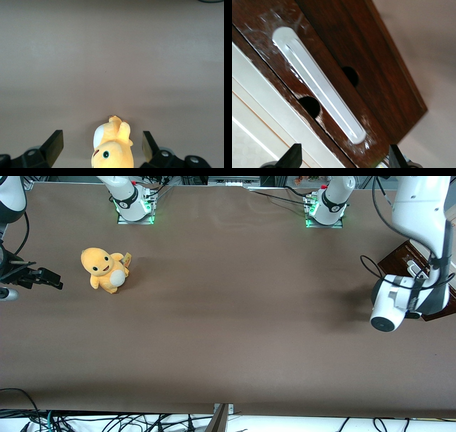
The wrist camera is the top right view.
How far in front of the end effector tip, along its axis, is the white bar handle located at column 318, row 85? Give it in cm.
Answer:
around 7 cm
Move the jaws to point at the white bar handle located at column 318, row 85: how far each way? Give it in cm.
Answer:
left: 4 cm and up: 5 cm
